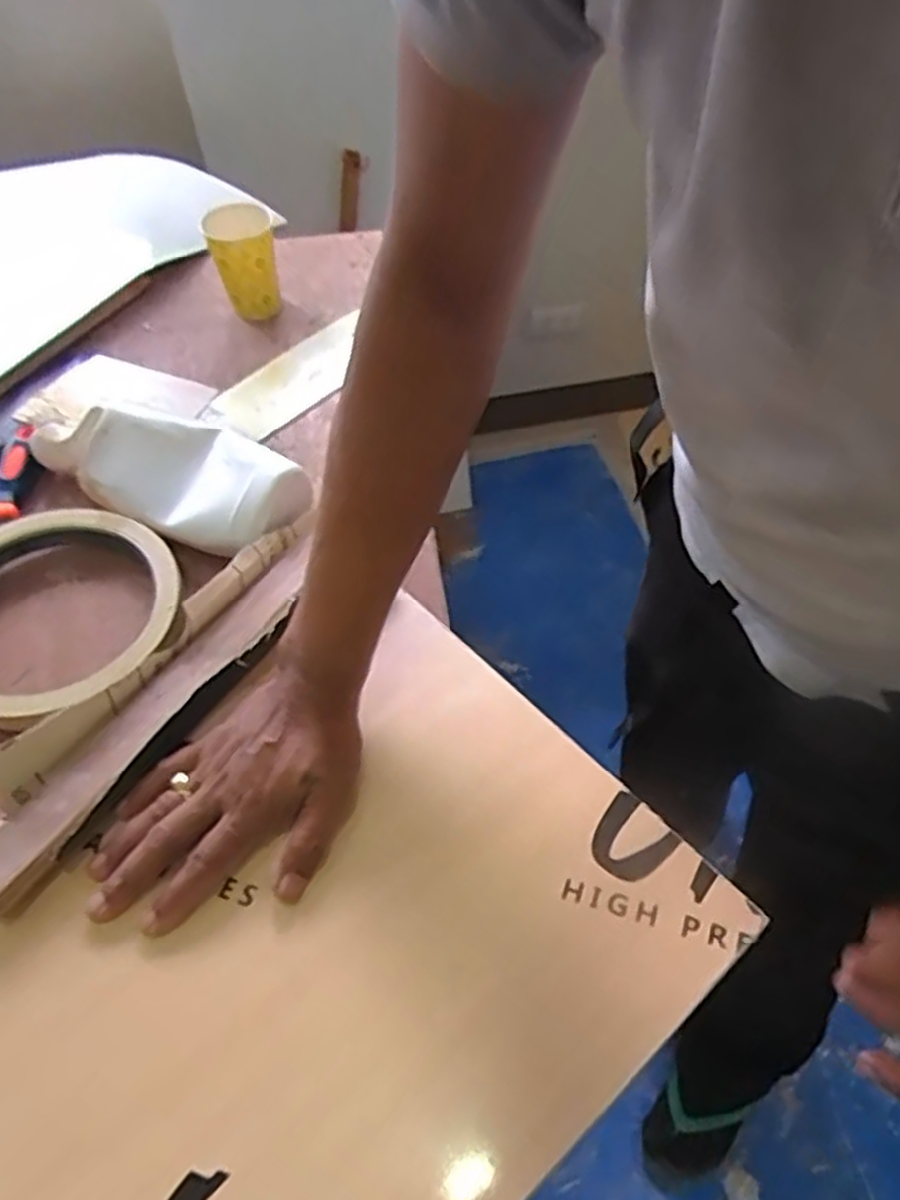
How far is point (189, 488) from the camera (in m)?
0.63
